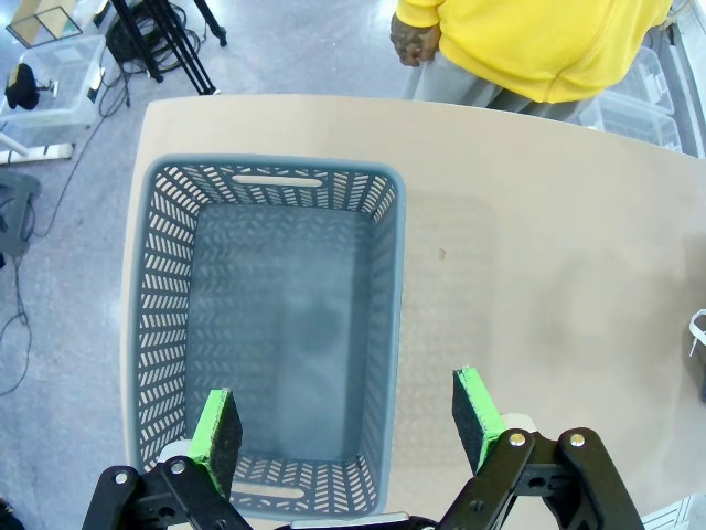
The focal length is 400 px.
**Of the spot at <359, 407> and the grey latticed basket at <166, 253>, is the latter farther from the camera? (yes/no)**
no

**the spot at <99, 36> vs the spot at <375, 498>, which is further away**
the spot at <99, 36>

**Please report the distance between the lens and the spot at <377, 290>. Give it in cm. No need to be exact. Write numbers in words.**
thirty-nine centimetres

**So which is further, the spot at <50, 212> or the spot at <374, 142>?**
the spot at <50, 212>

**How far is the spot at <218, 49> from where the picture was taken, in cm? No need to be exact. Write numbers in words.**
one hundred thirty-six centimetres

